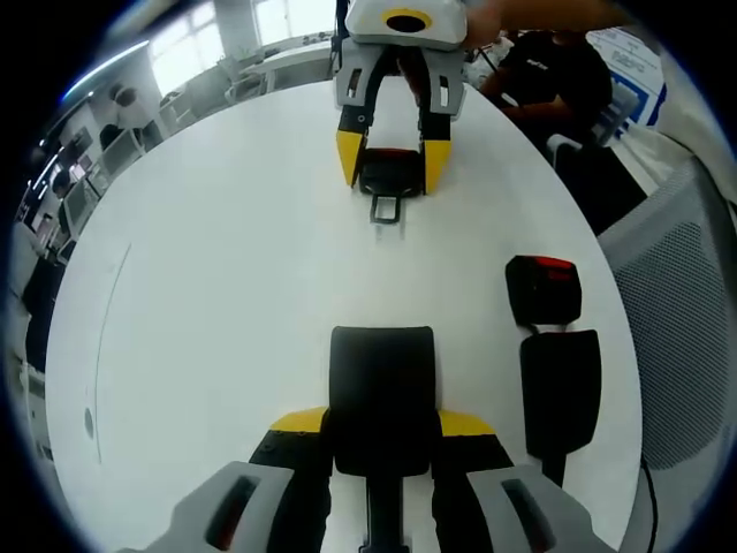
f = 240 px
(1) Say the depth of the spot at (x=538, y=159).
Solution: approx. 23.5 cm
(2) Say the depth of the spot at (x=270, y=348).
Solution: approx. 13.6 cm
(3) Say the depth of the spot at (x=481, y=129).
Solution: approx. 25.9 cm
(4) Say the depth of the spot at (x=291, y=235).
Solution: approx. 17.2 cm
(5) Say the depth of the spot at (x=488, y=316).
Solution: approx. 14.4 cm
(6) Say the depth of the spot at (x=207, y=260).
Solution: approx. 16.5 cm
